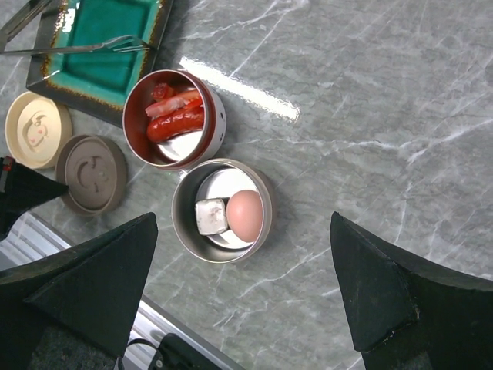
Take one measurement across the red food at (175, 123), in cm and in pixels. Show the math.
Actual size ~ 2.6 cm
Edges: (172, 113), (179, 134)
Apparent size = sqrt((179 - 172)**2 + (134 - 113)**2) = 22 px
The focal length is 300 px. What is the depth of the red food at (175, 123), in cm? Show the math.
Depth = focal length * actual size / apparent size = 300 * 2.6 / 22 = 35.5 cm
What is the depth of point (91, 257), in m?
0.09
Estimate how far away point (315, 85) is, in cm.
34.4
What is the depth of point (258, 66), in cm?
36.4
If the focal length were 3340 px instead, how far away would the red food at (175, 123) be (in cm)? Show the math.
Depth = focal length * actual size / apparent size = 3340 * 2.6 / 22 = 394.7 cm
